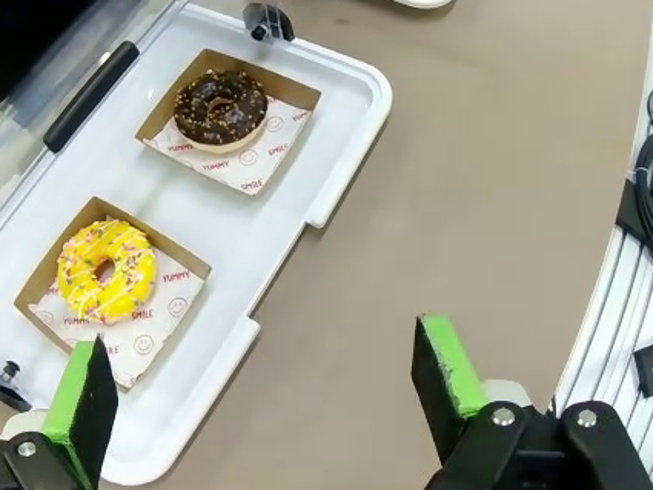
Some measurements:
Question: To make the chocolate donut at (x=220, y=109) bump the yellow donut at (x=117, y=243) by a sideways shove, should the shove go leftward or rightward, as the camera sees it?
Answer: leftward

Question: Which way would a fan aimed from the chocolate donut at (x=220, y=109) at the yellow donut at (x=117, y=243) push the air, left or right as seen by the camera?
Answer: left

